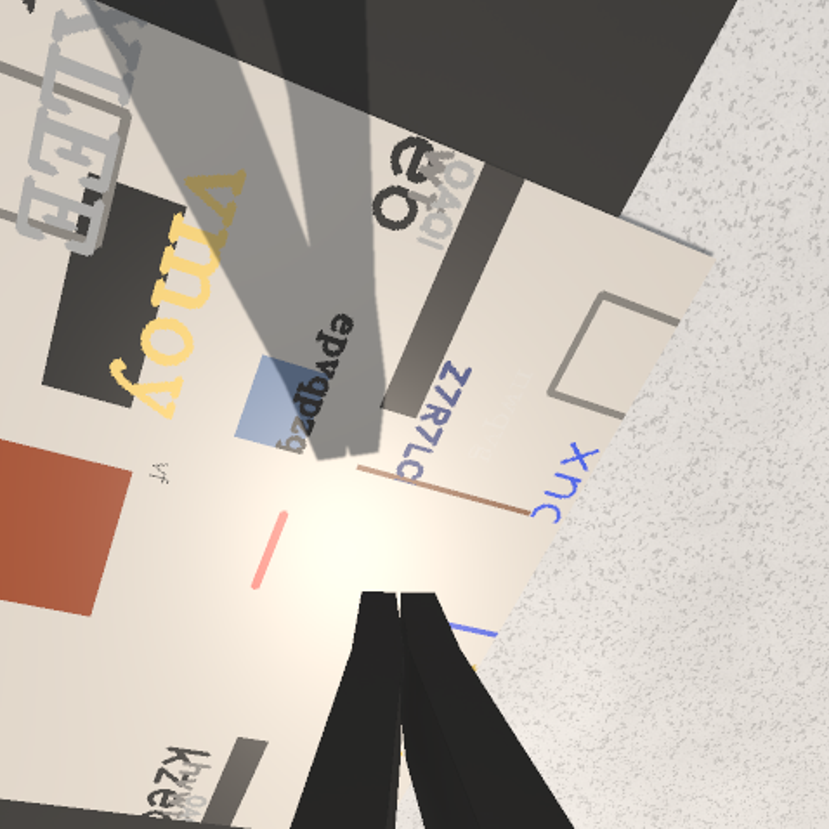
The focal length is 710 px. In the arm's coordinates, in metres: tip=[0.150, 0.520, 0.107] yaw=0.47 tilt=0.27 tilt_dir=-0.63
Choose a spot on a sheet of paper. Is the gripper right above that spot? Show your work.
Sheet of paper: pixel (160, 399)
Where the gripper would land: (368, 527)
Offset right in the image ≈ -0.048 m
Offset up in the image ≈ 0.039 m
Image right, in the arm's axes = (cos(yaw), sin(yaw)) = (cos(0.47), sin(0.47)) = (0.892, 0.453)
Image up, in the arm's axes = (-sin(yaw), cos(yaw)) = (-0.453, 0.892)
Move = offset right × image right + offset up × image up = -0.048 × (0.892, 0.453) + 0.039 × (-0.453, 0.892) = (-0.060, 0.013) m
New position = tip + move = (0.150, 0.520) + (-0.060, 0.013) = (0.090, 0.533) m
Distance to move = √((-0.060)² + 0.013²) = 0.061 m
Lined up (within 0.02 m)? 0.061 ≥ 0.02, so no
